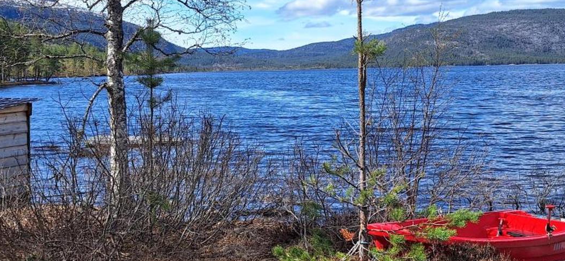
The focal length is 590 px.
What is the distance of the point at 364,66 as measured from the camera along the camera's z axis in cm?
714

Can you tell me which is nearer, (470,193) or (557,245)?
(557,245)

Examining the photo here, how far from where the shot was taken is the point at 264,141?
25134mm

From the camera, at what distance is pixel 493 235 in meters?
10.6

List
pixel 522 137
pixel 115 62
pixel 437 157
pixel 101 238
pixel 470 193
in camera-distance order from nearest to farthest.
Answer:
pixel 101 238
pixel 115 62
pixel 470 193
pixel 437 157
pixel 522 137

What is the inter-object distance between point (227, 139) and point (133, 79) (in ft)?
16.6

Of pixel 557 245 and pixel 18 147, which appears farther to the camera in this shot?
pixel 18 147

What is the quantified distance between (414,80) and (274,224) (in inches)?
165

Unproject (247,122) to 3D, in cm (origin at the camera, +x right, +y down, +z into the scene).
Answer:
(-198, -46, 3370)

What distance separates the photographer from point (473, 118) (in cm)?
3495

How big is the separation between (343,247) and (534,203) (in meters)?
7.95

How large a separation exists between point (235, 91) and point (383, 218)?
2571 inches

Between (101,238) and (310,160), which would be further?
(310,160)

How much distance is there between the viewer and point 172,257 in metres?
7.83

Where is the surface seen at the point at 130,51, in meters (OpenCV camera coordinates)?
(-2.49, -1.31, 9.59)

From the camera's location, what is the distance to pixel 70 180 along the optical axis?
751 centimetres

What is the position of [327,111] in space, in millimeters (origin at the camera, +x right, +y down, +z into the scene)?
(3150, -1389, 41056)

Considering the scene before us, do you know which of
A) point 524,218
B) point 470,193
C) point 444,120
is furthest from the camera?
point 444,120

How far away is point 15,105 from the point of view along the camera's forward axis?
12417 millimetres

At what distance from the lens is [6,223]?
7372 millimetres

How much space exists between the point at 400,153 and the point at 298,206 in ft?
10.5

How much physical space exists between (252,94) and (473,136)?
42.2 meters

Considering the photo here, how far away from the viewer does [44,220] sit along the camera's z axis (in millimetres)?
7153
